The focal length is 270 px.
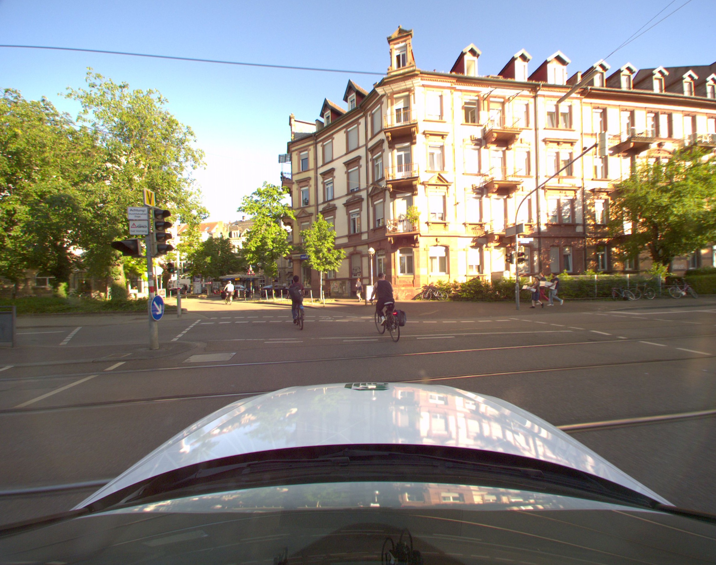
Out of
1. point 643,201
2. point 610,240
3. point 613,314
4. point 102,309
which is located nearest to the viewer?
point 613,314

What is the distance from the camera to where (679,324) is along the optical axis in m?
8.54

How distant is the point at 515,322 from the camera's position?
1010 centimetres

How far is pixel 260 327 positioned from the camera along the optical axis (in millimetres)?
9635

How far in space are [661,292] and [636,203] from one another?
602 centimetres

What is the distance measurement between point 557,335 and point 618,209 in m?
18.2

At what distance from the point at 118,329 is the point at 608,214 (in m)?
29.6

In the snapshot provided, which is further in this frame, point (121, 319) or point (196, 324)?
point (121, 319)

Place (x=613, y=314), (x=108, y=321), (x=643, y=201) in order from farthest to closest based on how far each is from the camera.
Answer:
(x=643, y=201) > (x=108, y=321) > (x=613, y=314)

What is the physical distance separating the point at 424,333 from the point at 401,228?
506 inches

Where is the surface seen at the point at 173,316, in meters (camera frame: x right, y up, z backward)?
(-9.78, -1.82, -13.83)

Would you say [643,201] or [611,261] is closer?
[643,201]

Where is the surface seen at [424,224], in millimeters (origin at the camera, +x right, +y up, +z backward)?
(4361, 3888, -18871)

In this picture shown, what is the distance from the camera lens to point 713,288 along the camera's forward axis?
643 inches

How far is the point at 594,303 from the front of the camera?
15.6 m

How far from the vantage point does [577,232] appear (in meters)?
20.6

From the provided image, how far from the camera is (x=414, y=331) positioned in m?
8.30

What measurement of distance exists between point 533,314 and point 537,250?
10010 millimetres

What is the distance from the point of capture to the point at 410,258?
19618 millimetres

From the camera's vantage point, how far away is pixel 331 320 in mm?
11318

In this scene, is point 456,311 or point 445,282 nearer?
point 456,311

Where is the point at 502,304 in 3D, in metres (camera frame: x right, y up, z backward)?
(8.25, -1.41, -15.88)

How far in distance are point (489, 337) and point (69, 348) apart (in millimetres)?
10361
